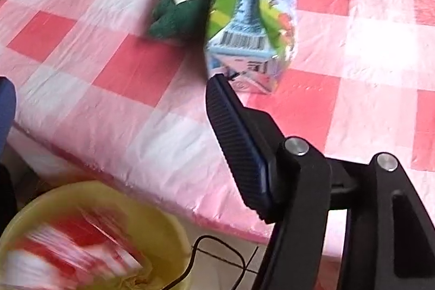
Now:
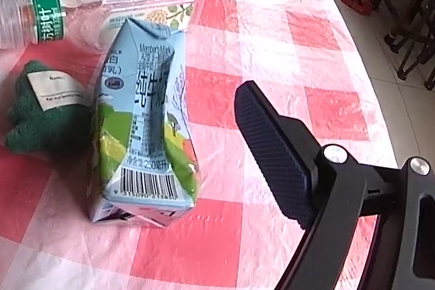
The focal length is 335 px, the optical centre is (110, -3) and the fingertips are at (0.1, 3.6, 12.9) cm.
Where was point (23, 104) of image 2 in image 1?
[162, 3]
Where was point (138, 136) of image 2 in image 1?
[241, 10]
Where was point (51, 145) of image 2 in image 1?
[183, 28]
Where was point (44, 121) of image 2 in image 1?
[177, 12]
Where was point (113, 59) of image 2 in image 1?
out of view
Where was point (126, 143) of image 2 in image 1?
[231, 15]
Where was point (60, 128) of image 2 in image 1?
[190, 16]
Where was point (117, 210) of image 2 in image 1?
[226, 70]
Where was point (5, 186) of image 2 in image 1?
[149, 67]
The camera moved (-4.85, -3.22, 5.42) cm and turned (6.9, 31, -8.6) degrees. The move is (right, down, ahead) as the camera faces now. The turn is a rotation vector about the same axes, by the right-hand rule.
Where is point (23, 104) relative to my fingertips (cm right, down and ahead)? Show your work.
Match in image 1: (162, 3)
Lens distortion: too large to triangulate
Estimated depth ≈ 18.4 cm
Right of the camera ≈ -5.1 cm
Down from the camera ≈ 6.2 cm
From the fingertips = (right, down, depth) − fingertips = (-5.1, 6.2, 18.4) − (0.1, 3.6, 12.9) = (-5.2, 2.6, 5.5) cm
Is that point where the fingertips would close? no
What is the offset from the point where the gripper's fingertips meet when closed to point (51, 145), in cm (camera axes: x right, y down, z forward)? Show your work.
Match in image 1: (183, 28)
Lens distortion: too large to triangulate
Estimated depth ≈ 16.9 cm
Right of the camera ≈ -3.3 cm
Down from the camera ≈ 8.1 cm
From the fingertips = (right, down, depth) − fingertips = (-3.3, 8.1, 16.9) − (0.1, 3.6, 12.9) = (-3.4, 4.5, 4.0) cm
Is that point where the fingertips would close? no
